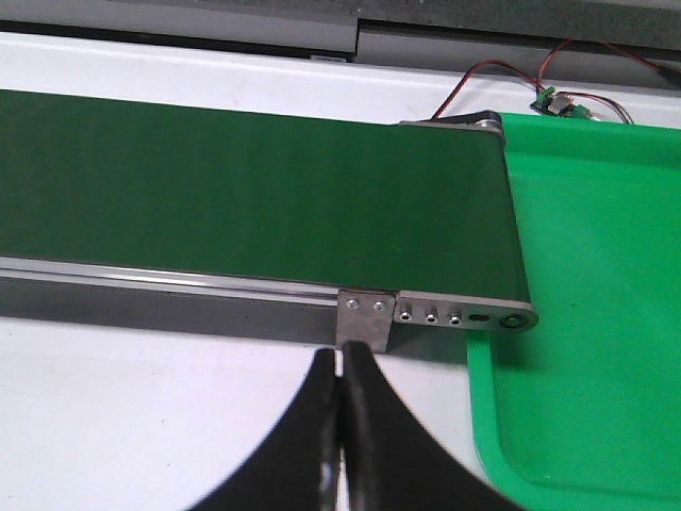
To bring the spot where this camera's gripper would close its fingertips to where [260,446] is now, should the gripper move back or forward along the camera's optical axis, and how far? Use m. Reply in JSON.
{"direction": "back", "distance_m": 0.041}

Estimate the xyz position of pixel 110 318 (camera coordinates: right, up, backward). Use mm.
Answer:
(-151, -50, -351)

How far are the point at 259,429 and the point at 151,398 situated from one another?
0.069 m

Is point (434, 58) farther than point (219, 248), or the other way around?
point (434, 58)

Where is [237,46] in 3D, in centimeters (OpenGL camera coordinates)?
(-10.5, 20.8, -55.6)

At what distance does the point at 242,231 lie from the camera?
0.316 meters

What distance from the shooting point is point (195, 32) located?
0.547m

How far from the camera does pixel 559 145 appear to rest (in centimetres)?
45.9

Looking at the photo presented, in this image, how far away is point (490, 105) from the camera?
1.688 feet

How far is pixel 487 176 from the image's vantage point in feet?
1.165

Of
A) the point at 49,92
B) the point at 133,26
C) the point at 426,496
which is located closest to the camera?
the point at 426,496

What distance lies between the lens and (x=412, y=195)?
34.2 cm

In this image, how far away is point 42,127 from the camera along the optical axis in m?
0.363

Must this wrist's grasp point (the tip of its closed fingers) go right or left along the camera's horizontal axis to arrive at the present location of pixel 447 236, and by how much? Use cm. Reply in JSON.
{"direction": "right", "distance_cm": 6.5}

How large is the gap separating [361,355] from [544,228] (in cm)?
35.0

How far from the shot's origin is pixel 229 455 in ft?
0.993

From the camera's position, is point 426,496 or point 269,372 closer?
point 426,496

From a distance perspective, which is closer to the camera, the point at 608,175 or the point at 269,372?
the point at 269,372

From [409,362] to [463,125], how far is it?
0.177 m

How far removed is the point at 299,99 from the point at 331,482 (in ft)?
1.563

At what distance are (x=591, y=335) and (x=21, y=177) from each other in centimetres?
38.5

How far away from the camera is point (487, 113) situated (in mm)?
398

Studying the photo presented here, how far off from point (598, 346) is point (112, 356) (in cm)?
31.7

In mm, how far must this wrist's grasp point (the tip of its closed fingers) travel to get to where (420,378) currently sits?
232

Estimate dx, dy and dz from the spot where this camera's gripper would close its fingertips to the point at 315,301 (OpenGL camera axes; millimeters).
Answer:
(-15, -2, -186)

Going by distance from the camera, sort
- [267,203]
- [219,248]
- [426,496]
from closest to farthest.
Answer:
1. [426,496]
2. [219,248]
3. [267,203]

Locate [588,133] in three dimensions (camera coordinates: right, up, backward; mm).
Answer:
(215, 93, -450)
